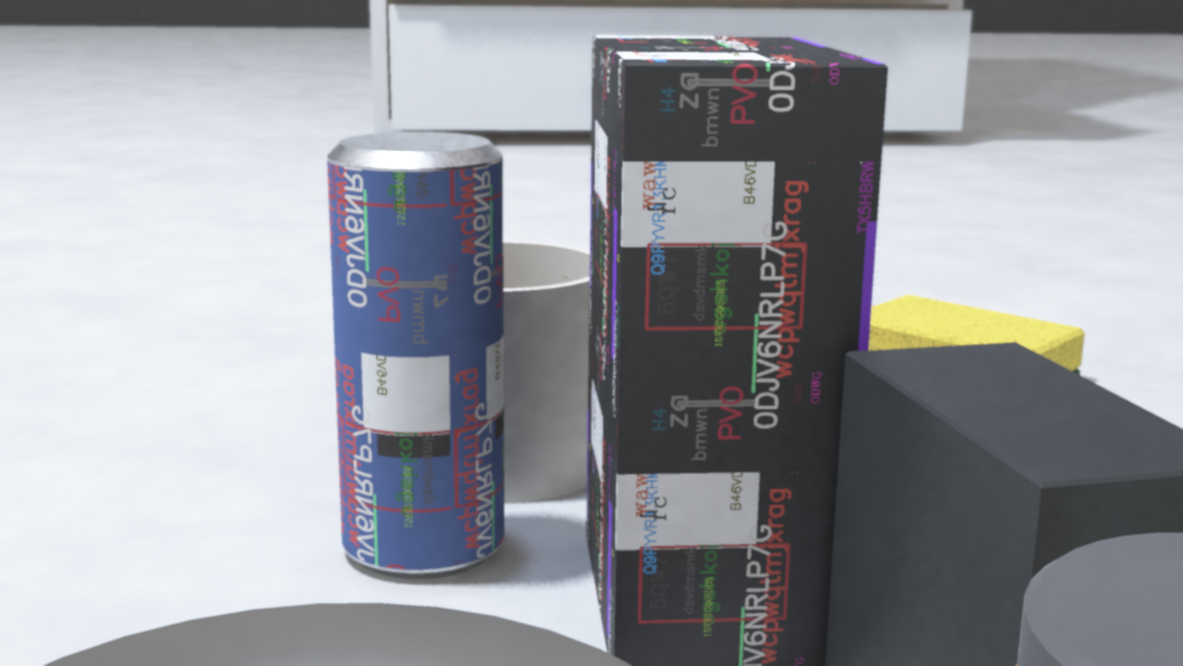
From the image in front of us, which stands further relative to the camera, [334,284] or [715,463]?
[334,284]

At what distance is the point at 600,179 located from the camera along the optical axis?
0.398 meters

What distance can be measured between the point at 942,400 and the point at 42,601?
0.902 ft

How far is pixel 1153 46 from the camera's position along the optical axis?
2.931 metres

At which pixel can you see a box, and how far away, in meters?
(724,337), 0.346 meters

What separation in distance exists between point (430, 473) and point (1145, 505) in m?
0.221

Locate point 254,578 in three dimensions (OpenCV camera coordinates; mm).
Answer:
(-105, 77, 433)

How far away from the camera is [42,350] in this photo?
0.670 m

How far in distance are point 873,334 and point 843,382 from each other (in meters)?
0.299

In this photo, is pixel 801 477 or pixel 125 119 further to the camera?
pixel 125 119

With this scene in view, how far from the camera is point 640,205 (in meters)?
0.336

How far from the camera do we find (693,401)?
0.350 metres

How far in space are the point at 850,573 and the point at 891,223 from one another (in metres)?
0.695

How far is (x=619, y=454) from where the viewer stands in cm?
35.3

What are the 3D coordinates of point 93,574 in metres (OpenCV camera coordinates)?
(-0.156, 0.076, 0.434)

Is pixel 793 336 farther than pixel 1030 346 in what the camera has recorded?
No

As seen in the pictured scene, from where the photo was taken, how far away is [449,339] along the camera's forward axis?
16.22 inches

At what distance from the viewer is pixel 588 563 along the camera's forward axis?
447 millimetres
